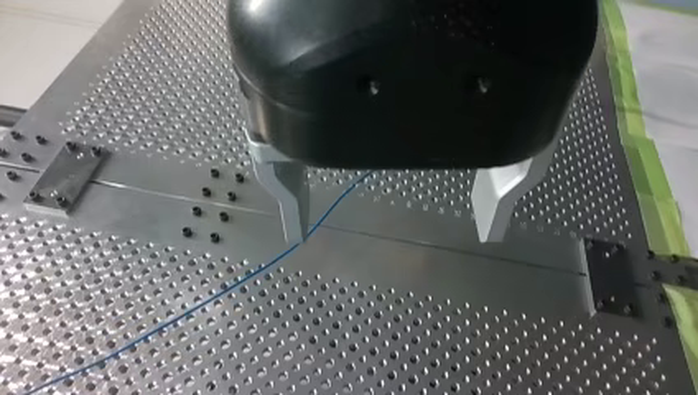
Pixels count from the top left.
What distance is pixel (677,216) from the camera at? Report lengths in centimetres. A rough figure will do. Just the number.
64
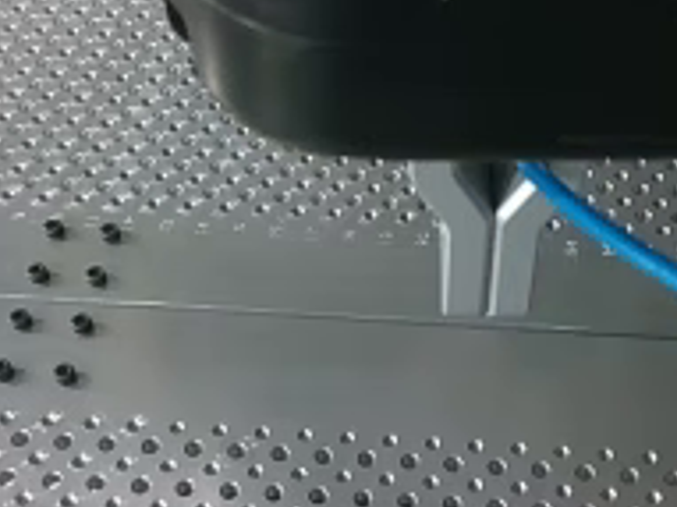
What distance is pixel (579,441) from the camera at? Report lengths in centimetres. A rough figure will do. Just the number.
49
